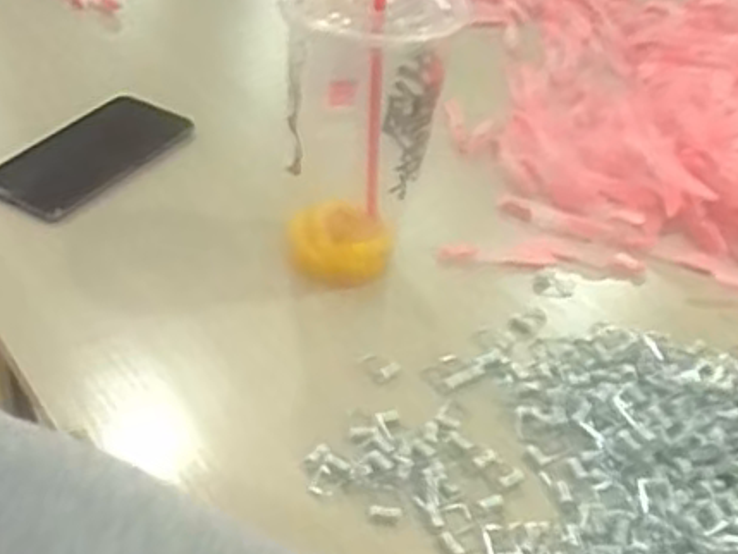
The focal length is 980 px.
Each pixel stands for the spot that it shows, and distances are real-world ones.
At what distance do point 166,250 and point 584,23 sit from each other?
592mm

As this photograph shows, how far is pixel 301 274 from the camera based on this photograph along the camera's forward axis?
0.639 metres

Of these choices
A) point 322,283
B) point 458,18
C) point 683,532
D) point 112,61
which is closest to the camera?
point 683,532

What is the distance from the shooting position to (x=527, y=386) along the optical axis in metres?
0.583

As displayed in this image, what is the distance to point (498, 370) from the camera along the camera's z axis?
592 mm

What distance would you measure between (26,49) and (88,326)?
613 mm

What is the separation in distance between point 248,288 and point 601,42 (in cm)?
55.6

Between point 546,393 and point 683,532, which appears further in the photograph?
point 546,393

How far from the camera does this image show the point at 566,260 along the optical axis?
0.703 meters

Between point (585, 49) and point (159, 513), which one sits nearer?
point (159, 513)

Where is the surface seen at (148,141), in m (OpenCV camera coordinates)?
(-0.175, -0.107, 0.767)

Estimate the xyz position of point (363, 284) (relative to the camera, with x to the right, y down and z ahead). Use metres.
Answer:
(-0.004, 0.005, 0.643)

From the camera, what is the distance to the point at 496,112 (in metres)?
0.870

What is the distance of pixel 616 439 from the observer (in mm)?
547

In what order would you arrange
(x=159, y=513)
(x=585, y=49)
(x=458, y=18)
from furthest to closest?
1. (x=585, y=49)
2. (x=458, y=18)
3. (x=159, y=513)

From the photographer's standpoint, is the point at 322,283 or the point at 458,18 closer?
the point at 458,18

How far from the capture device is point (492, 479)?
51.9cm

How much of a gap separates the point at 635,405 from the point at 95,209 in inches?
14.78

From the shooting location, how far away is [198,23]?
1.246 m

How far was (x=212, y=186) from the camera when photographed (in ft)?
2.284

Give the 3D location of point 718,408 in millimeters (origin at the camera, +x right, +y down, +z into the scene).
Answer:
(185, 71, 553)

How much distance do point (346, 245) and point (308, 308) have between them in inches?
1.97

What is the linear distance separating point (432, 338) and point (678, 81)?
0.389m
